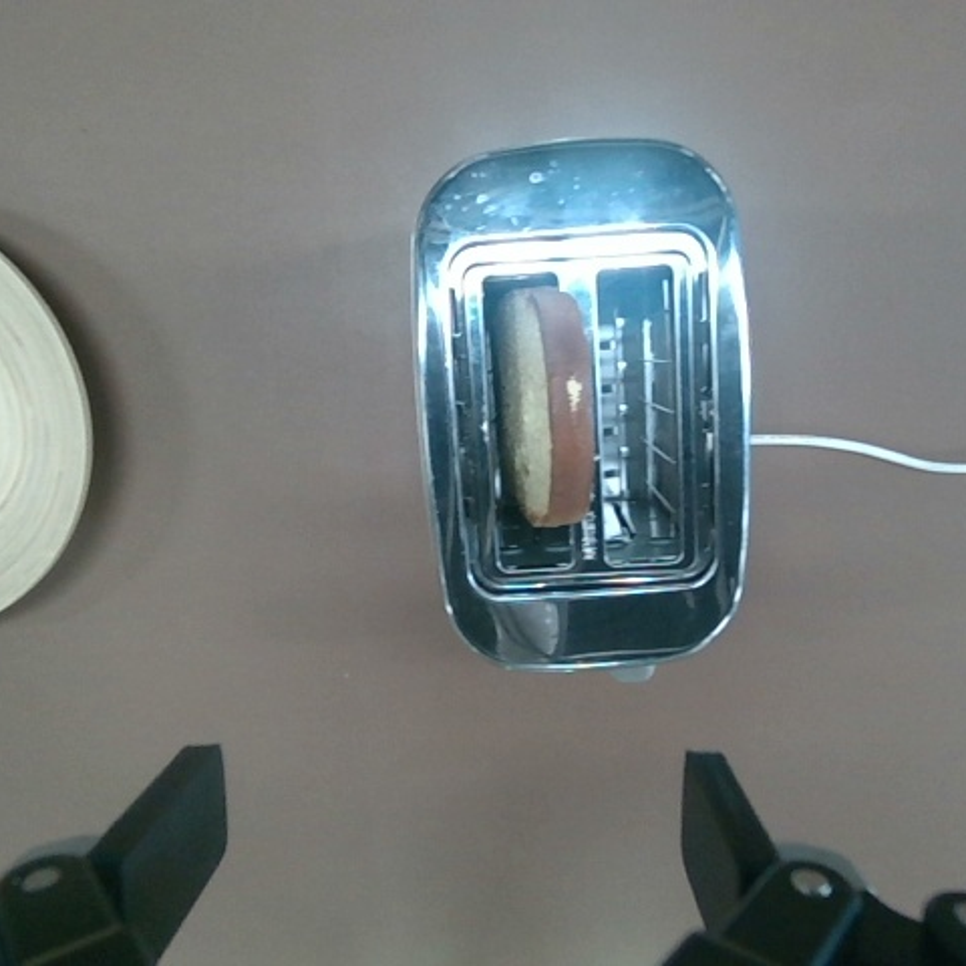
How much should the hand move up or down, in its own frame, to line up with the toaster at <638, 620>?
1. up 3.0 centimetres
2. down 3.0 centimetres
2. down 3.0 centimetres
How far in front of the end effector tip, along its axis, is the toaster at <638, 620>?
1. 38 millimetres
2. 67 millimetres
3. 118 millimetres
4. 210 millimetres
4. 210 millimetres
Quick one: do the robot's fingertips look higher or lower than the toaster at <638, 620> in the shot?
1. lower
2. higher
1. lower
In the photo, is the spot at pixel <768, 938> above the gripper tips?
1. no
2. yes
1. no
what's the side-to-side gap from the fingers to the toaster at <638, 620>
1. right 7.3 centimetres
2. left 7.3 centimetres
1. right 7.3 centimetres
